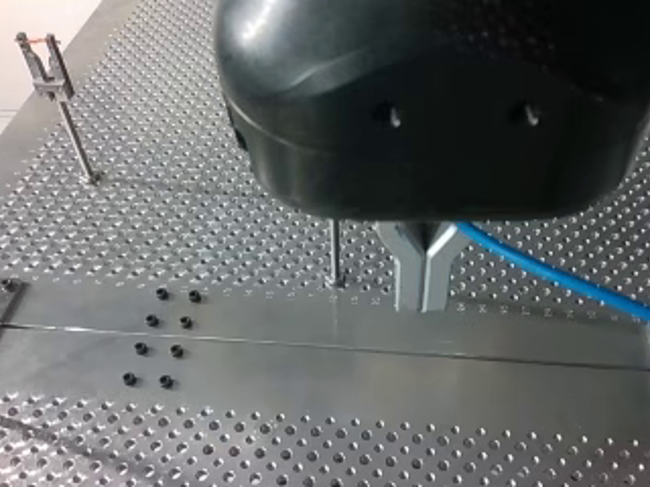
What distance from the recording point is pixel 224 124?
0.769 meters

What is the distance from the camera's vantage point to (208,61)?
867mm

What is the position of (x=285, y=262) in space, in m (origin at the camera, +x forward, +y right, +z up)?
(0.610, -0.039, -0.019)

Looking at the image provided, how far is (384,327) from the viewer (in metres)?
0.552

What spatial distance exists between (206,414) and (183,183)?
0.940 ft

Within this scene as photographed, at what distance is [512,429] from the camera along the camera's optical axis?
1.574 feet

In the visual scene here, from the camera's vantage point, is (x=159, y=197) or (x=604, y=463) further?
(x=159, y=197)

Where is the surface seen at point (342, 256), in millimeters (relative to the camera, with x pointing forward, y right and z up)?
(613, 17, -13)

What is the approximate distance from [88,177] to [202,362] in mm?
282

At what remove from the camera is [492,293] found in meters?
0.575

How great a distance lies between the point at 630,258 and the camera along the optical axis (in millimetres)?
601

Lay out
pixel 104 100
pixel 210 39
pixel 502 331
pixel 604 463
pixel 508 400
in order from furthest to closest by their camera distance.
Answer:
pixel 210 39 > pixel 104 100 > pixel 502 331 > pixel 508 400 > pixel 604 463

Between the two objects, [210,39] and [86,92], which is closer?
[86,92]

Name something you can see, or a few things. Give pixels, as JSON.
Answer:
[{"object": "cable", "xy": [588, 291]}]

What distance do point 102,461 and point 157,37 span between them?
0.638m

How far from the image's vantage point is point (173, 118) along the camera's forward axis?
2.555ft

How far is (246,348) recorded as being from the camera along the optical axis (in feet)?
1.779

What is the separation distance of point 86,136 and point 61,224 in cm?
14.6
